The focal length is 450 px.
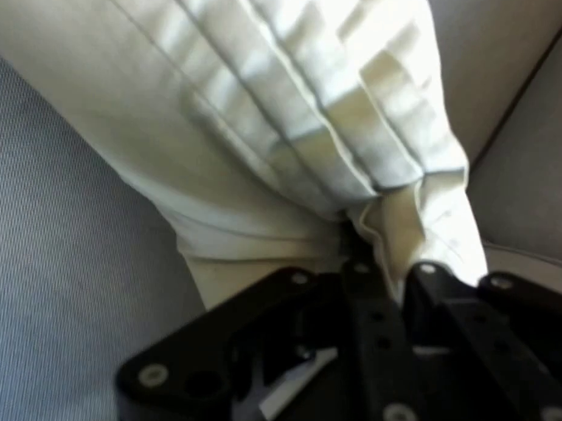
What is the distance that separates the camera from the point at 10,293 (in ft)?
0.756

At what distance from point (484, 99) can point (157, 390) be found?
0.517m

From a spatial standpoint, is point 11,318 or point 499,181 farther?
point 499,181

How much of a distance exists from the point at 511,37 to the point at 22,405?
0.590 m

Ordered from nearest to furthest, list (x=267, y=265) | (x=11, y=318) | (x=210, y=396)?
(x=210, y=396)
(x=267, y=265)
(x=11, y=318)

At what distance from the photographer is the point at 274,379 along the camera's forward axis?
0.115m

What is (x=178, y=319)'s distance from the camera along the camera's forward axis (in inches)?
11.42

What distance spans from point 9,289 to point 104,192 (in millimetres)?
69

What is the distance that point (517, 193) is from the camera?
451 mm

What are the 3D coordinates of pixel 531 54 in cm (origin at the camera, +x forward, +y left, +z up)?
(55.5, -31.1, 19.3)

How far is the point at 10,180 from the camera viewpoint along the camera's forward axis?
0.222m

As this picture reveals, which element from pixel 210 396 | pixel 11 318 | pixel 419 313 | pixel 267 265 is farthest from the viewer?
pixel 11 318

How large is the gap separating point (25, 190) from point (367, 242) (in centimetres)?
17.8

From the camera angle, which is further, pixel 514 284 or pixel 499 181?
pixel 499 181

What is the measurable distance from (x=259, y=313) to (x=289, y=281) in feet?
0.054

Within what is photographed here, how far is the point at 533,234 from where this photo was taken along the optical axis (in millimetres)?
416

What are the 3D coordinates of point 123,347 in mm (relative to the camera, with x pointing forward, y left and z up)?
(271, 96, -84)

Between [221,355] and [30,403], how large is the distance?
0.211 m

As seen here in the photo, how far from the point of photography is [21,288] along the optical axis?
0.765ft

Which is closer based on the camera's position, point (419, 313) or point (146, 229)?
point (419, 313)

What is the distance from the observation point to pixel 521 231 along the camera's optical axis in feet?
1.395

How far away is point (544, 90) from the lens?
52.8 cm

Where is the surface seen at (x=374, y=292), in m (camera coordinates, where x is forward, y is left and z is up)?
(0.116, -0.024, -0.021)
